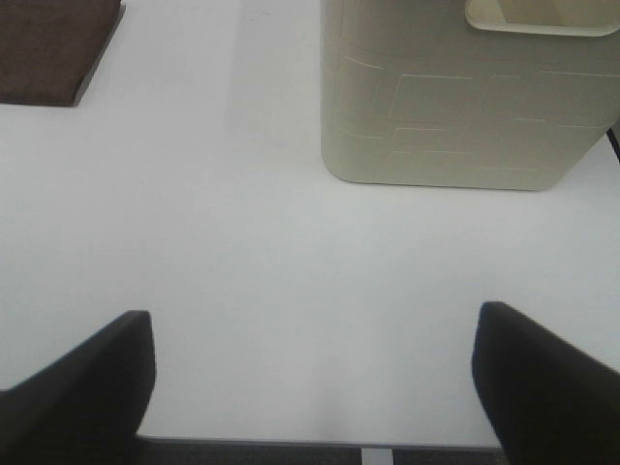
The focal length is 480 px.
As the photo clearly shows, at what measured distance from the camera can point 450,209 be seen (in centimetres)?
41.4

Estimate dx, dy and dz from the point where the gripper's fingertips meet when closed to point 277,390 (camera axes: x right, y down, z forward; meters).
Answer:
(-0.022, 0.085, 0.203)

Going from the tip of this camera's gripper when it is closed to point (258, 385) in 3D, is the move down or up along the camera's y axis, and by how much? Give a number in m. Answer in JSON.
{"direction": "down", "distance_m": 0.082}

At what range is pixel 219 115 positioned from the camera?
46.0cm

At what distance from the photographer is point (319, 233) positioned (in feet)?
1.291

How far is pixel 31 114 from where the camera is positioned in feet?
1.465

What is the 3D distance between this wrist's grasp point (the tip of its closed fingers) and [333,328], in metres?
0.235

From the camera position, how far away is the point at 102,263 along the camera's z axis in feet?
1.208

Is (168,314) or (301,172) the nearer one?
(168,314)

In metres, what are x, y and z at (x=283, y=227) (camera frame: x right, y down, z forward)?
(-0.022, 0.009, 0.395)

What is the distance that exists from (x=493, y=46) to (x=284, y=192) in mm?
200

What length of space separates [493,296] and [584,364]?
0.985ft

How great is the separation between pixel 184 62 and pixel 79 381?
0.461 m

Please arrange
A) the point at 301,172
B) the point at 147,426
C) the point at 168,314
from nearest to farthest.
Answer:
the point at 147,426 → the point at 168,314 → the point at 301,172

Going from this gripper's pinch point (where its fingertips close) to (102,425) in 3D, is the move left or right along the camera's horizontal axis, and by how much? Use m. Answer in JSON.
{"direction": "left", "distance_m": 0.040}

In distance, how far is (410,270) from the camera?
0.379 metres

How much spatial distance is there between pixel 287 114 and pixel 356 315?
0.210 m

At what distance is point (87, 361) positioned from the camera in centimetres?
9.1

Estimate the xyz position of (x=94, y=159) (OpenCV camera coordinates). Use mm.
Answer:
(-187, -49, 422)

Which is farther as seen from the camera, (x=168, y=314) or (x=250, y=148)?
(x=250, y=148)

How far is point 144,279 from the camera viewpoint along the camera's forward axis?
363mm

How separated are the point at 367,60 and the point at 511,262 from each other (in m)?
0.203

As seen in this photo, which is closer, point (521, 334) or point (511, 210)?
point (521, 334)

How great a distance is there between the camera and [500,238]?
401 millimetres

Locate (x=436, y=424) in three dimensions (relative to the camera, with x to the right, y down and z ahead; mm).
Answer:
(82, 136, 318)

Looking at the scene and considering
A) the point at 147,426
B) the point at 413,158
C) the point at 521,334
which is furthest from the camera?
the point at 413,158

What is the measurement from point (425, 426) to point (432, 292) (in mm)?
97
